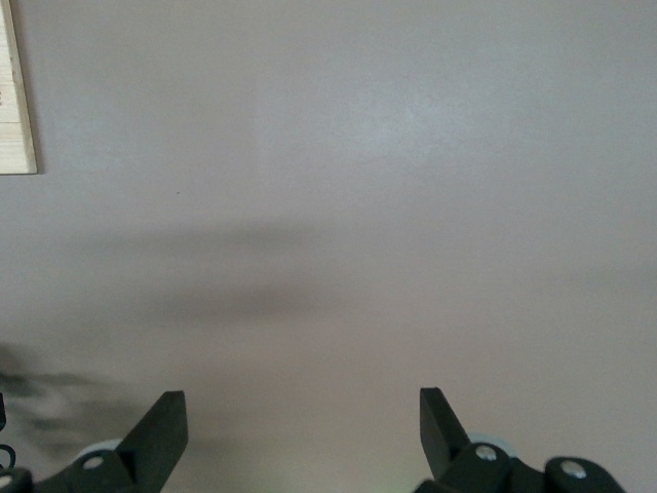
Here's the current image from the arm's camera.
At what distance from the camera does the spot at pixel column 218, row 461 appear? [millimeters] Answer in a sentence.
The depth is 618 mm.
distance camera the spot at pixel column 422, row 367
[millimeters] Tell me briefly.
About 589 mm from the camera.
Are the camera and the spot at pixel column 153, row 452 less than 200 mm apart?
yes
How much distance separates the camera from the spot at pixel column 1, row 340? [millimeters] Tell me briefly.
Depth: 576 mm.
How far off is the spot at pixel column 168, row 140 from whoever took this picture? [millimeters] Tell me briefly.
Approximately 525 mm.
